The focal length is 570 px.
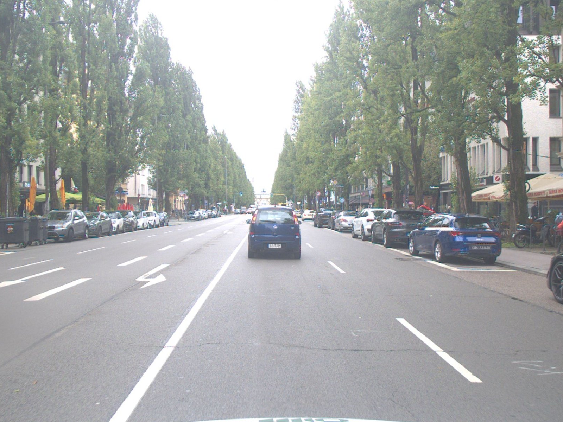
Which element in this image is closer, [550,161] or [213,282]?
[213,282]

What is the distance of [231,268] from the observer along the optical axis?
48.0ft

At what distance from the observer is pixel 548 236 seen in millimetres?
22260

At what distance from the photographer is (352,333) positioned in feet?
23.6

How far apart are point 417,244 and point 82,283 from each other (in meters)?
11.9

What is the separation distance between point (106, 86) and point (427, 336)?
159ft

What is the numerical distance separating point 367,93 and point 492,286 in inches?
1448

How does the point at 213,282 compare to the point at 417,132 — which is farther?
the point at 417,132

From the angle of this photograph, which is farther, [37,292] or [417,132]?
[417,132]

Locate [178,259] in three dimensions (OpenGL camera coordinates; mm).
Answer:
(-3135, -1408, -17232)

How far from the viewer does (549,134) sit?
42.3m

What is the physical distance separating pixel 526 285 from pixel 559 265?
208cm

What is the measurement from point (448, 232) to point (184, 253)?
28.6 ft

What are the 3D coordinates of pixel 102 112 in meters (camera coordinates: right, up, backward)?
(-15.55, 8.21, -49.18)

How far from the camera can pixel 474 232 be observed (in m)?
16.4

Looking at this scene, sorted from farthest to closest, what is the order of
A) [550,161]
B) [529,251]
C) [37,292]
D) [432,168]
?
[432,168] → [550,161] → [529,251] → [37,292]

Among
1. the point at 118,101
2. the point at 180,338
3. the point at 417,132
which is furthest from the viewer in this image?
the point at 118,101

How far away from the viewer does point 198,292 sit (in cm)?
1048

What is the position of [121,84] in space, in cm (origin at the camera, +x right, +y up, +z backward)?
(-1572, 1185, -5561)

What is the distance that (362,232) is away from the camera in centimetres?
2956

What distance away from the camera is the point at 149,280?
39.0ft

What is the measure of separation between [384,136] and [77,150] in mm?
23200

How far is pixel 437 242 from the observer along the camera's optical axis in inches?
657
